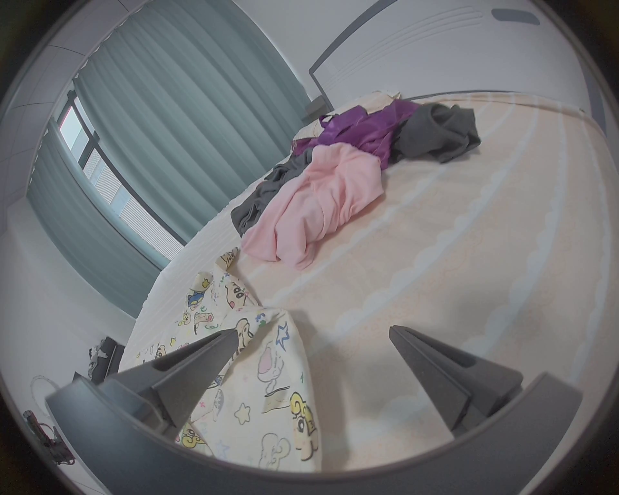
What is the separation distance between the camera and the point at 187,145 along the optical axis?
1043 mm

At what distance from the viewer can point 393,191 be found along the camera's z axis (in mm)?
210

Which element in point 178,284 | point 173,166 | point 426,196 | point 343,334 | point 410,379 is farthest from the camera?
point 173,166

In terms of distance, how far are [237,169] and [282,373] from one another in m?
1.51

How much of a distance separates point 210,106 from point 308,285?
1608 millimetres

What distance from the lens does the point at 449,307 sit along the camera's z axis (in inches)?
3.63

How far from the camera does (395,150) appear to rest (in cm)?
24.3

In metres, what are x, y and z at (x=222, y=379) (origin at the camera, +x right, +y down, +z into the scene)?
(-0.099, 0.151, 0.148)

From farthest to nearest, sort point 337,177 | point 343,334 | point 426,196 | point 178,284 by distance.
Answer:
point 178,284
point 337,177
point 426,196
point 343,334

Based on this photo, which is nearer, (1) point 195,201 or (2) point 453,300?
(2) point 453,300

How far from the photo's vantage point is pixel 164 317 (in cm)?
39.7

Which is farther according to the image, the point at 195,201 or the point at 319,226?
the point at 195,201

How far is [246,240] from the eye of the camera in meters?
0.26

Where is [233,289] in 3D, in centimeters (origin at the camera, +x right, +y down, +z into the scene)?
(-10.7, 5.9, 22.0)

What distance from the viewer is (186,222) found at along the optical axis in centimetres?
135.2

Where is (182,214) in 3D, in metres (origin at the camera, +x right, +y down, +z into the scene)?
(-1.163, -0.311, 1.304)

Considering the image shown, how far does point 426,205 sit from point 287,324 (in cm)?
19.5

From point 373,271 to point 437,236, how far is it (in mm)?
70

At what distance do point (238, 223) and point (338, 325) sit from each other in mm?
293

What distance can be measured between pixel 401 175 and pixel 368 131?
0.10 meters

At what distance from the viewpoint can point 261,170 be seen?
135.3 cm

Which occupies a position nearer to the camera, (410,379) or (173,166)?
(410,379)

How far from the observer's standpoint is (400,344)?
0.08 meters
